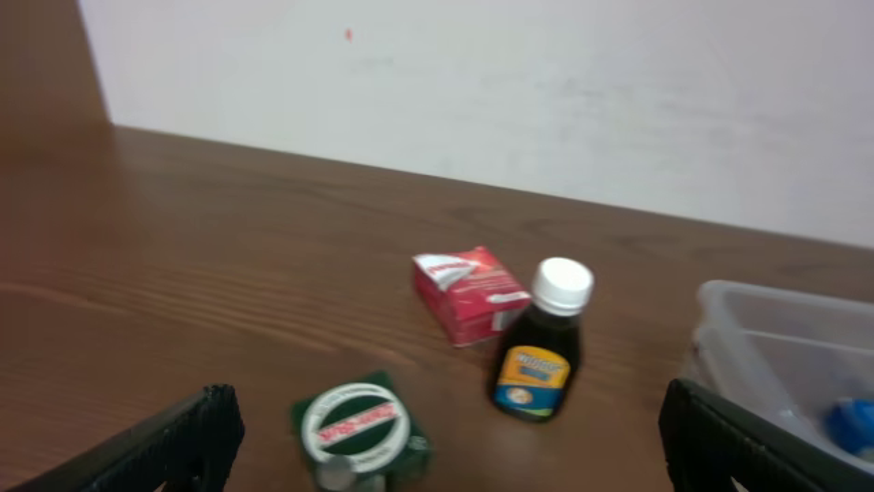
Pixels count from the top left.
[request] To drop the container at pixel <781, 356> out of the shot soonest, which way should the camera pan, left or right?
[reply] left
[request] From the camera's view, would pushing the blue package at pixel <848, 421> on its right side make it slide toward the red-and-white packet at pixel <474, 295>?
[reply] yes
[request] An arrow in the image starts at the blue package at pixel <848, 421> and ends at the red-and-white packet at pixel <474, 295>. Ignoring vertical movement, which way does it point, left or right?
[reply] left
